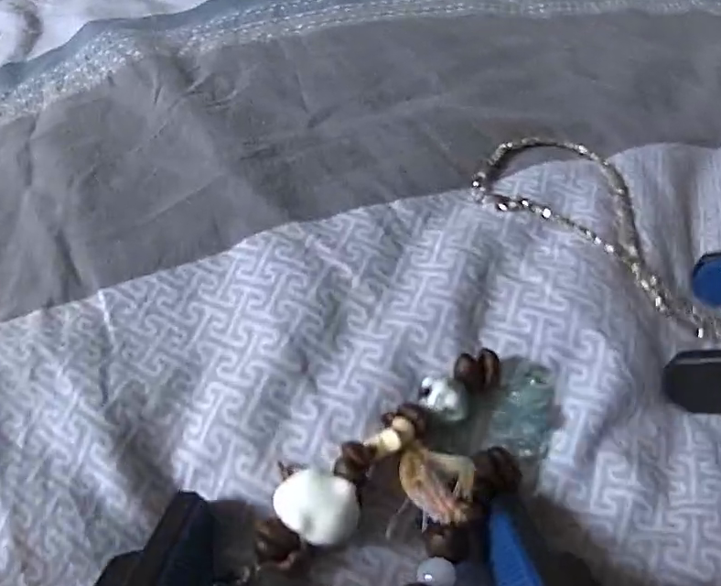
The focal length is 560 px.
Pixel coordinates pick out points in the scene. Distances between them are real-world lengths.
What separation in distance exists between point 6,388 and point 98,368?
2.7 cm

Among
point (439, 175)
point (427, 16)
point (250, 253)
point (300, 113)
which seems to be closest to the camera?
point (250, 253)

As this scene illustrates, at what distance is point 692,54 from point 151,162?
1.029 feet

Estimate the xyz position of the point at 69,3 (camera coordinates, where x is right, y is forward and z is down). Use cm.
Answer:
(-24.0, 38.4, -25.2)

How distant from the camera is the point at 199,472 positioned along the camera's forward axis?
10.8cm

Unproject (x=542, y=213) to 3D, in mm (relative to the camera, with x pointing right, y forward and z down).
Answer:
(55, 165, -25)

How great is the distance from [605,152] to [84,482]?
199mm

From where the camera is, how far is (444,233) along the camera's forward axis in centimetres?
15.8

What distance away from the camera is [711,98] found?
24.4 cm

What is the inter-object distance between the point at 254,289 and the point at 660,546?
0.373 feet

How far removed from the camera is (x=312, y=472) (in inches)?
3.88

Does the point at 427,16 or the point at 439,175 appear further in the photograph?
the point at 427,16

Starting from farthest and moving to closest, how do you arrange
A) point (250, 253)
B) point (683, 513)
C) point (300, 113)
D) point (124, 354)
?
point (300, 113) > point (250, 253) > point (124, 354) > point (683, 513)

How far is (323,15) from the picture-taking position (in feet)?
0.972

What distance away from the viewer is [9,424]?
115 mm

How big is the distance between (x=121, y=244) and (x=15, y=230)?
1.90 inches

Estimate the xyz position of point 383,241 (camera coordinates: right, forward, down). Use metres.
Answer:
(0.006, 0.156, -0.014)

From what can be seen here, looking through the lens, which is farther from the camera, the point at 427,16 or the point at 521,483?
the point at 427,16

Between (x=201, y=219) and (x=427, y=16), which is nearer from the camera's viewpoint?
(x=201, y=219)

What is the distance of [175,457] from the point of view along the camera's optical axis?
111mm

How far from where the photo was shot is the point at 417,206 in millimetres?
166

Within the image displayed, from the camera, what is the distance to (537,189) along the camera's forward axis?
0.174 metres
